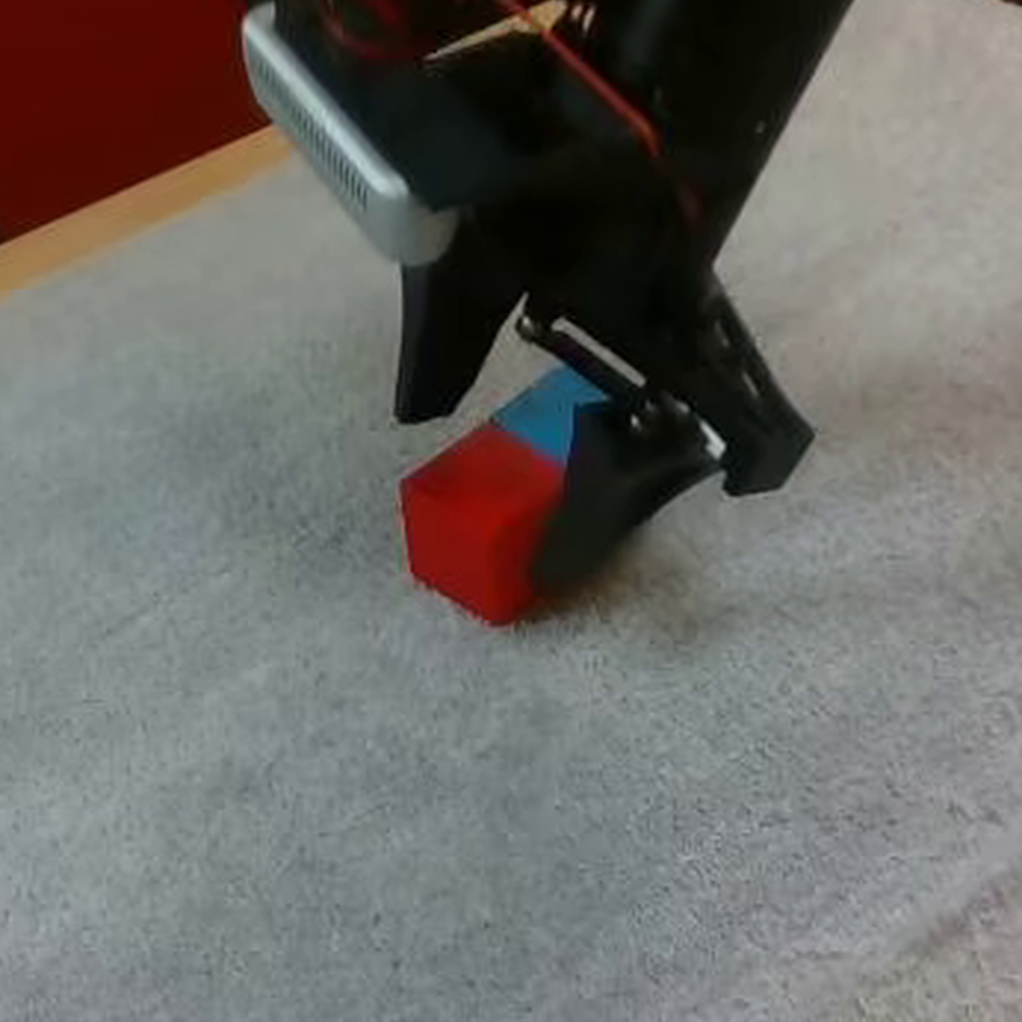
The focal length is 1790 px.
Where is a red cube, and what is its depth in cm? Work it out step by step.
Location: (477, 506)
Endpoints: (439, 589), (526, 445)
Span in the image = √((526 − 439)² + (589 − 445)²) = 168 px
Actual span ≈ 5.2 cm
Distance from the camera = focal length × actual span ÷ span in the image = 1790 × 5.2 ÷ 168 = 55.4 cm
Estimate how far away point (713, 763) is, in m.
0.511
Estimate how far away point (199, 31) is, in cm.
109.9
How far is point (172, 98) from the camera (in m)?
1.115
